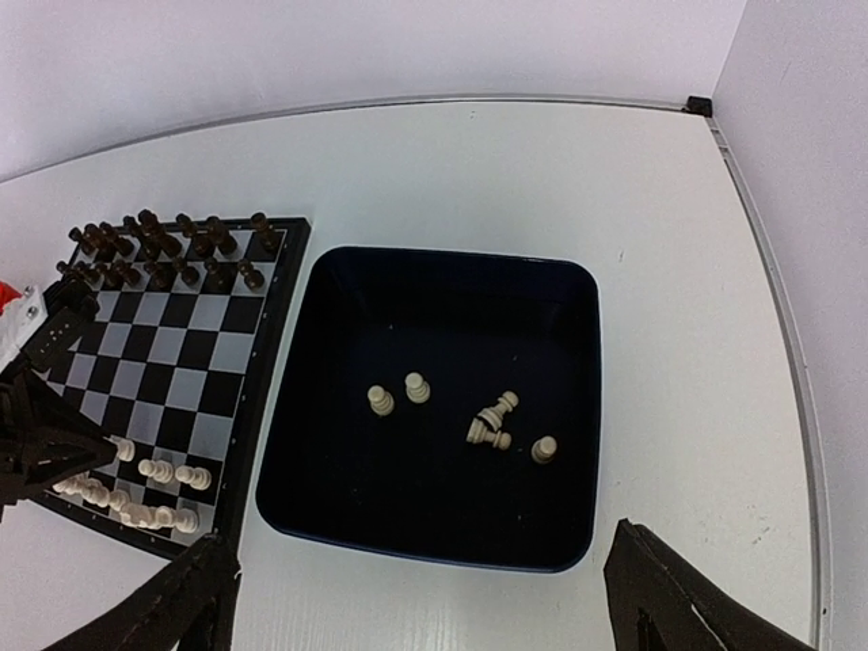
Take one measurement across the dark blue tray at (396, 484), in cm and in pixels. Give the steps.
Real size ≈ 19.3 cm
Edge pixels: (420, 558), (447, 252)
Size in pixels = √((447 - 420)² + (558 - 252)²) = 307 px
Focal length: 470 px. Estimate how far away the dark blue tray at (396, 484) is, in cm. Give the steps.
Depth = focal length · real size / size in pixels = 470 · 19.3 / 307 = 29.5 cm
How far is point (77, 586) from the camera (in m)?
0.265
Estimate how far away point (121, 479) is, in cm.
28.8
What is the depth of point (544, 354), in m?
0.315
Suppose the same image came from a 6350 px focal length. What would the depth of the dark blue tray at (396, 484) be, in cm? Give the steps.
Depth = focal length · real size / size in pixels = 6350 · 19.3 / 307 = 399.2 cm
